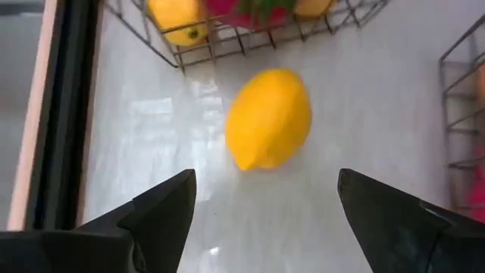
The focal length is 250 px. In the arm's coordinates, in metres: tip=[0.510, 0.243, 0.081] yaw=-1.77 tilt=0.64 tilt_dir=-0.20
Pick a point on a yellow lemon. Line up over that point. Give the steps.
Yellow lemon: at (270, 117)
Spot straight below the gripper: (259, 193)
Gap right in the picture ≈ 0.004 m
Gap up in the picture ≈ 0.039 m
Picture right, in the arm's axes = (cos(yaw), sin(yaw)) = (cos(-1.77), sin(-1.77)) = (-0.198, -0.980)
Picture up, in the arm's axes = (-sin(yaw), cos(yaw)) = (0.980, -0.198)
Move = gap right * picture right + gap up * picture up = 0.004 * (-0.198, -0.980) + 0.039 * (0.980, -0.198) = (0.037, -0.012) m
Goal = tip + move = (0.510, 0.243) + (0.037, -0.012) = (0.547, 0.231) m
Distance to move = sqrt(0.037^2 + (-0.012)^2) = 0.039 m
Lined up before moving (within 0.02 m)? 0.039 >= 0.02, so no
